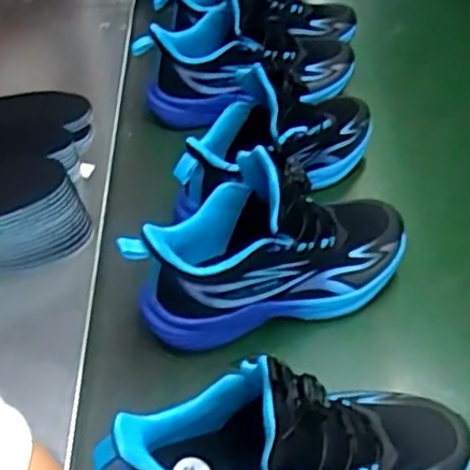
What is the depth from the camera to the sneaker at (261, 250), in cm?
57.4
